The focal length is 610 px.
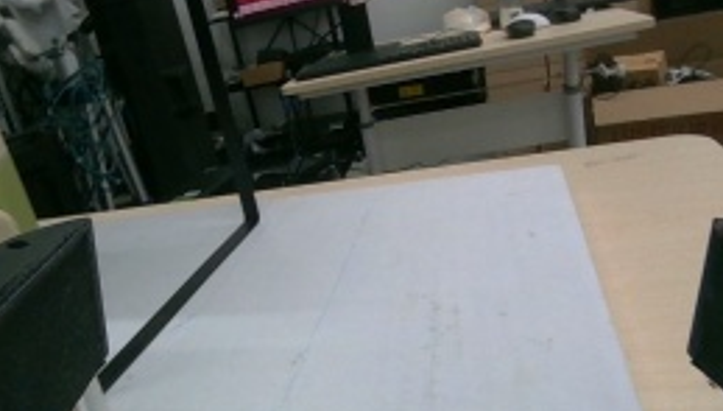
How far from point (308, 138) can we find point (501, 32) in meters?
1.540

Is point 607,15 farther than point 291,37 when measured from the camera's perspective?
No

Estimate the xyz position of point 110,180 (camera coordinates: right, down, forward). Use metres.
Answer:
(-0.970, -0.097, 2.304)

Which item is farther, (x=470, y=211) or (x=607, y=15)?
(x=607, y=15)

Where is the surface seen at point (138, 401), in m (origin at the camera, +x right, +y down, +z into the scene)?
(-0.093, 0.081, 0.248)

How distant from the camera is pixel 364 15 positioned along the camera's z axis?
1591mm

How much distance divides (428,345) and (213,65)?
242mm

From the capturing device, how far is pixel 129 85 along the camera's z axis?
2.395 metres

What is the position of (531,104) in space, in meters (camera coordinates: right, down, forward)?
(0.479, -0.284, 1.730)

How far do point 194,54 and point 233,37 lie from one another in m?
0.532

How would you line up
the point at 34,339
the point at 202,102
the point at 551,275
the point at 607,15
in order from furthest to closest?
the point at 202,102
the point at 607,15
the point at 551,275
the point at 34,339

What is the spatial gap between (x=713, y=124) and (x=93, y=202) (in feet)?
6.958

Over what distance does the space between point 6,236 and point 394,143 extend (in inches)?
67.12

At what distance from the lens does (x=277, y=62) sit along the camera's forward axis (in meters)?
3.022

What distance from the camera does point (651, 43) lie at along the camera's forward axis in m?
2.335

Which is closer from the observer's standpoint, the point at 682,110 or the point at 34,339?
the point at 34,339

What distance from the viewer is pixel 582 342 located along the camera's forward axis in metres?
0.229

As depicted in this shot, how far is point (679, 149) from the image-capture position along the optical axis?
457 millimetres

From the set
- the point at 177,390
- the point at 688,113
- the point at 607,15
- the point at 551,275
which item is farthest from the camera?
the point at 688,113

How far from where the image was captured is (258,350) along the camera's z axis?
26.7cm

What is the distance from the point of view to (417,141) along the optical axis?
1.796m

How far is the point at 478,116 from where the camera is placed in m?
1.754

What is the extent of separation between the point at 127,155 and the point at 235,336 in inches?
91.28
